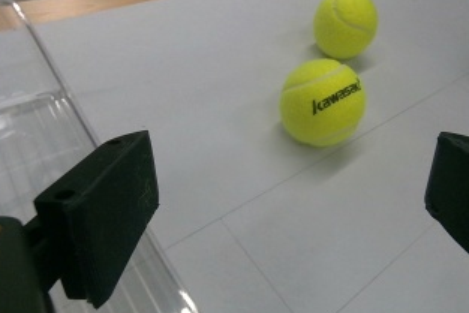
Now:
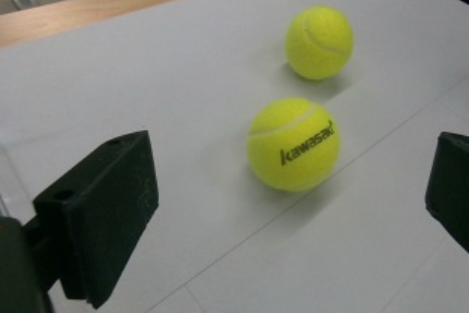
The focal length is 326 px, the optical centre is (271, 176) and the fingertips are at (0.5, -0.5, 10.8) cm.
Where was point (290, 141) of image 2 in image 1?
[322, 92]
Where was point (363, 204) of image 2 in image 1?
[385, 164]
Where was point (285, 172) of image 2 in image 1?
[315, 122]
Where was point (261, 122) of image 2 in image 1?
[295, 77]
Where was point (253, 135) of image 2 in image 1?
[287, 89]
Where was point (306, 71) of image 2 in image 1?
[332, 49]
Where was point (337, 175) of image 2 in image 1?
[361, 139]
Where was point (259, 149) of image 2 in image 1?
[293, 101]
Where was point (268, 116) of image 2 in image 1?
[302, 72]
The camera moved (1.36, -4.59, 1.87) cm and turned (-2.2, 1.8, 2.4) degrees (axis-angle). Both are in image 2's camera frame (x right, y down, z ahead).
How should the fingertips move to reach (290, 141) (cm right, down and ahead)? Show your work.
In image 1: (322, 92)
Lens distortion: small
Corrected for the turn = (322, 92) rotated by (2.2, -1.8, -2.4) degrees = (308, 77)
Shift in y = 77 - 141 = -64 px
Pixels from centre = 77 - 176 = -99 px
Depth = (focal length * move down - pixels from centre * move ahead) / shift = (326 * (-4.59) - (-99) * 1.87) / (-64) = (-1496.34 - (-185.13)) / (-64) = -1311.21 / (-64) = 20.5 cm
Right of the camera = (x - centre x) * depth / focal length = (290 - 271) * 20.5 / 326 = 1.2 cm
Down from the camera = (y - centre y) * depth / focal length = (141 - 176) * 20.5 / 326 = -2.2 cm
From the fingertips = (right, down, depth) - fingertips = (1.2, -2.2, 20.5) - (0.5, -0.5, 10.8) = (0.7, -1.7, 9.7) cm
Would closing now pinch that exact spot? no
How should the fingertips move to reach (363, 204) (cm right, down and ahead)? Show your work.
In image 1: (385, 164)
Lens distortion: small
Corrected for the turn = (385, 164) rotated by (2.2, -1.8, -2.4) degrees = (373, 147)
Shift in y = 147 - 204 = -57 px
Pixels from centre = 147 - 176 = -29 px
Depth = (focal length * move down - pixels from centre * move ahead) / shift = (326 * (-4.59) - (-29) * 1.87) / (-57) = (-1496.34 - (-54.23)) / (-57) = -1442.11 / (-57) = 25.3 cm
Right of the camera = (x - centre x) * depth / focal length = (363 - 271) * 25.3 / 326 = 7.1 cm
Down from the camera = (y - centre y) * depth / focal length = (204 - 176) * 25.3 / 326 = 2.2 cm
From the fingertips = (right, down, depth) - fingertips = (7.1, 2.2, 25.3) - (0.5, -0.5, 10.8) = (6.6, 2.7, 14.5) cm
Would closing now pinch that exact spot? no
